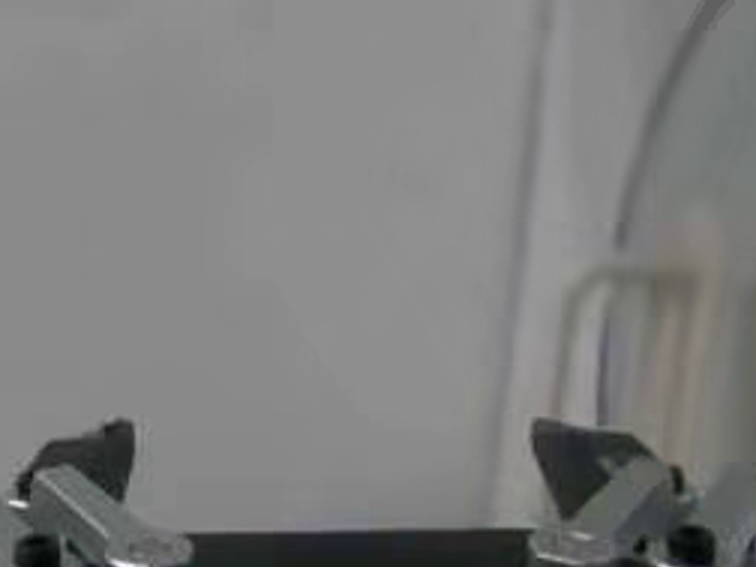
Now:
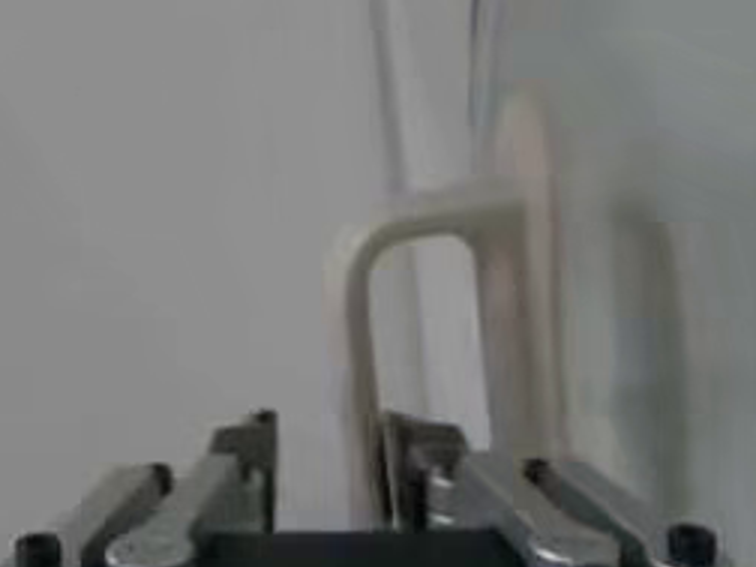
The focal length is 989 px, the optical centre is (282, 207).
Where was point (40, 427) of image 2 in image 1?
[172, 361]
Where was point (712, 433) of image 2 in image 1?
out of view
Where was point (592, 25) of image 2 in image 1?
out of view
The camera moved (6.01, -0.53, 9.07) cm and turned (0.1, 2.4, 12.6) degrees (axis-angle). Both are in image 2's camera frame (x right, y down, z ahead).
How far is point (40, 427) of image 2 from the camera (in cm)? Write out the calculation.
In image 1: (172, 361)
Lens distortion: small
With the camera's turn undone = (172, 361) rotated by (-0.1, -2.4, -12.6) degrees = (167, 388)
Shift in x = 167 - 40 = 127 px
Pixels from centre = 167 - 282 = -115 px
Depth = (focal length * move right - pixels from centre * move ahead) / shift = (989 * 6.01 - (-115) * 9.07) / 127 = (5943.89 - (-1043.05)) / 127 = 6986.94 / 127 = 55.0 cm
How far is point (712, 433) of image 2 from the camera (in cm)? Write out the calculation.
In image 1: out of view, so can't triangulate
Depth by eye: about 18.6 cm
